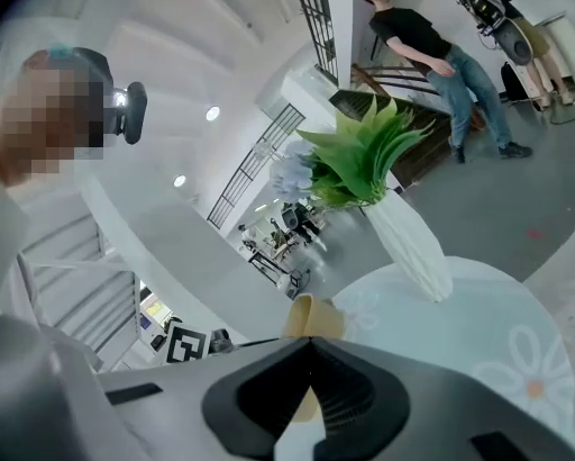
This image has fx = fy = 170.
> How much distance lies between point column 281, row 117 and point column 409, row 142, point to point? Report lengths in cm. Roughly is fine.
586 centimetres
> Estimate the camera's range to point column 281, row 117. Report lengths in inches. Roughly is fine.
193 inches
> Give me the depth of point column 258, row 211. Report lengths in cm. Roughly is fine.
582 centimetres
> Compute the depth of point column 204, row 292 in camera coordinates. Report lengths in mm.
447 millimetres
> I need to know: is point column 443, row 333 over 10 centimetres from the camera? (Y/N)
Y
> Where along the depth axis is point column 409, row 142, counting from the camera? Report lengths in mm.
146 millimetres
